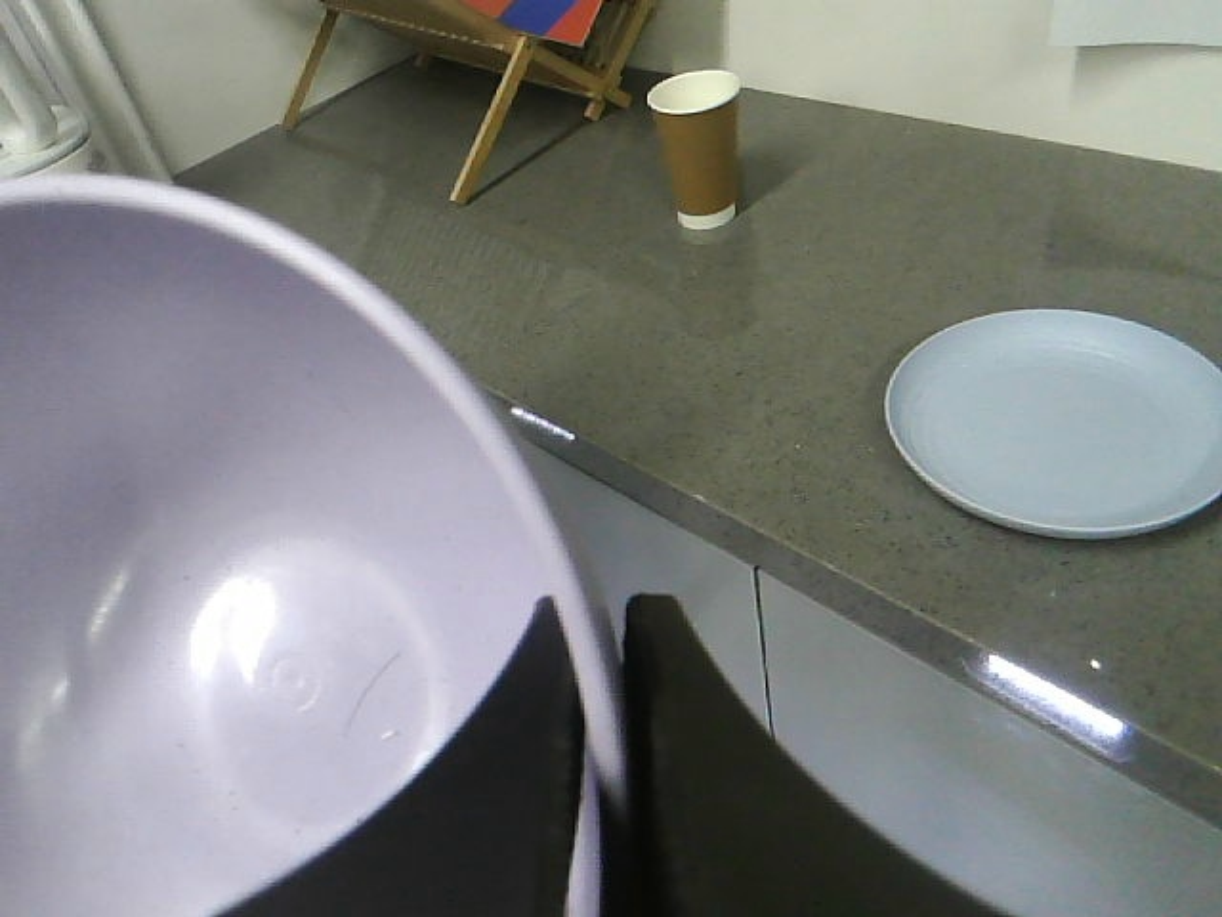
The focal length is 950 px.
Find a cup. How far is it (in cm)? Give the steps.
Location: (694, 106)
Edges: (694, 71), (694, 228)
Apparent size = 228 - 71 = 157 px
Real size ≈ 14.7 cm
Depth = focal length · real size / apparent size = 950 · 14.7 / 157 = 88.9 cm
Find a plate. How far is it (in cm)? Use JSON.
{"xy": [1058, 421], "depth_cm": 66.0}
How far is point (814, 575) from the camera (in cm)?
62.9
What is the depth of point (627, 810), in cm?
9.5
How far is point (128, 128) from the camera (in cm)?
124.4
